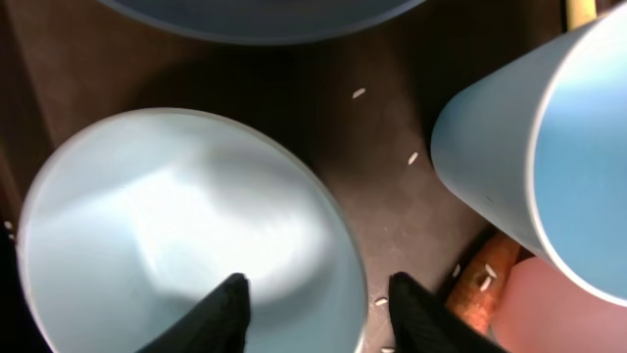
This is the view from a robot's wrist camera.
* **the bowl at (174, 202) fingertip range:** 3.1in
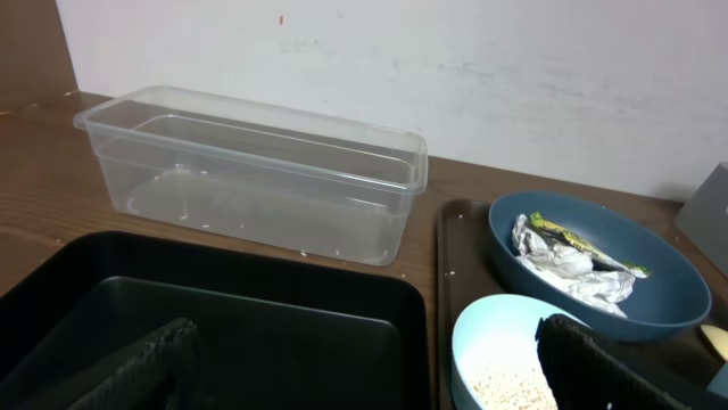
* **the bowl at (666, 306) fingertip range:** 14.7in
